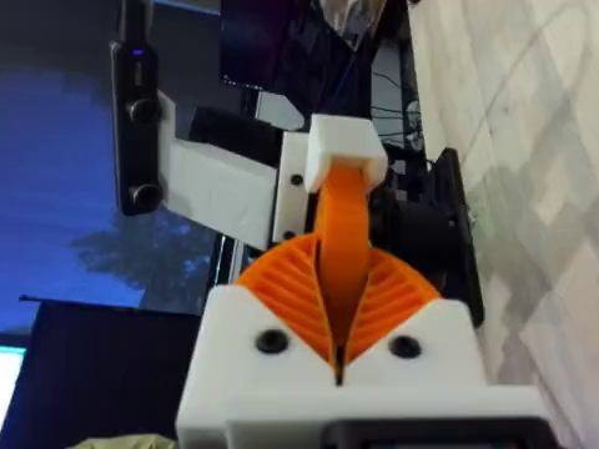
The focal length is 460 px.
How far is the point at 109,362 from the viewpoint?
1.72 meters

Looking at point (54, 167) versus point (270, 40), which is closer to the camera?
point (270, 40)

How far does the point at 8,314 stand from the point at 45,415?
674mm

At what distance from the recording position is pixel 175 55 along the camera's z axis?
9.144 ft

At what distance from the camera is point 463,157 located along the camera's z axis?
0.47 metres

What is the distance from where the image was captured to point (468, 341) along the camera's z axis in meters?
0.13

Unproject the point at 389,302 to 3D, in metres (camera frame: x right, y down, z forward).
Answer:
(0.032, 0.028, 0.162)

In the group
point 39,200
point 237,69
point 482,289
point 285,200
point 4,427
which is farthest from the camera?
point 39,200

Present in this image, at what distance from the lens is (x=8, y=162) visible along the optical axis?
92.13 inches

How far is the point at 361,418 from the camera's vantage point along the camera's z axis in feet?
0.35

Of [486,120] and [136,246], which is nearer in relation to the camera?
[486,120]

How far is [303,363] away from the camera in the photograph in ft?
0.43

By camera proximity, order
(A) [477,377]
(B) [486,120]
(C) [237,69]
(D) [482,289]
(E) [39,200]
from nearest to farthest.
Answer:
(A) [477,377], (D) [482,289], (B) [486,120], (C) [237,69], (E) [39,200]

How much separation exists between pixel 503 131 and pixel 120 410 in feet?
5.49

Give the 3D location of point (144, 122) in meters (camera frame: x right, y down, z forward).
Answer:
(-0.104, -0.068, 0.310)

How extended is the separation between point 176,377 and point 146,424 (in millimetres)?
182

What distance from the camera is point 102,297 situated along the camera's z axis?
2183 mm

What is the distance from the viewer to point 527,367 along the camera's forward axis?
0.32 metres

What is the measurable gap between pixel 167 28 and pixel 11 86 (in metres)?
0.93

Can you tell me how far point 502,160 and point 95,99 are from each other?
8.595ft

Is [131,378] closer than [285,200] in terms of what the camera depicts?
No

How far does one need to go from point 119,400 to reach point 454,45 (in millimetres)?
1640

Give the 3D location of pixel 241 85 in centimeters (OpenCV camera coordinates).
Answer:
(-25.9, -62.6, 205.4)
